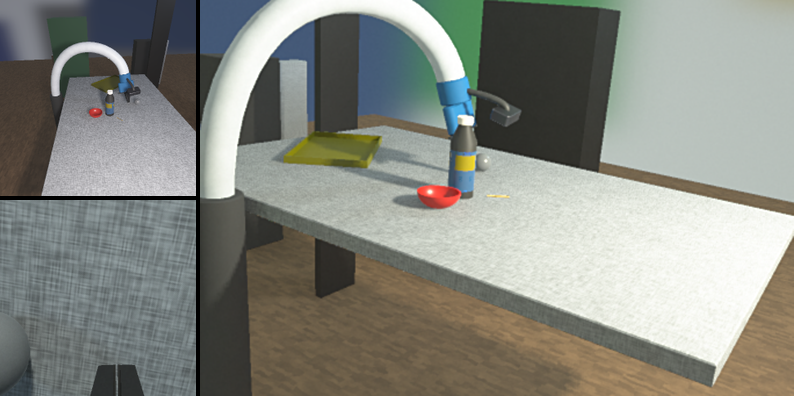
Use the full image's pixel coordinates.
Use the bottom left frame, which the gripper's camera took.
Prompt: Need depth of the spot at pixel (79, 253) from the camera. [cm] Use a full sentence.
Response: From the lens, the spot at pixel (79, 253) is about 14.4 centimetres away.

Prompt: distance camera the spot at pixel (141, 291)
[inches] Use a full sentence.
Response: The camera is separated from the spot at pixel (141, 291) by 5.7 inches.

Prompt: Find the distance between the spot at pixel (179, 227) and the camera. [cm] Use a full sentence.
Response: The camera sees the spot at pixel (179, 227) at a depth of 13.1 centimetres.

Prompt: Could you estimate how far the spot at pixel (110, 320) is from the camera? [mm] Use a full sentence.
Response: Relative to the camera, the spot at pixel (110, 320) sits at a depth of 154 millimetres.

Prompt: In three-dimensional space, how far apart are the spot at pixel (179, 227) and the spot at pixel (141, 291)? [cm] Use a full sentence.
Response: Going straight from the spot at pixel (179, 227) to the spot at pixel (141, 291) covers 3.6 centimetres.

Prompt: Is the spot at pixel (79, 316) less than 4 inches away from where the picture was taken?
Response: No.

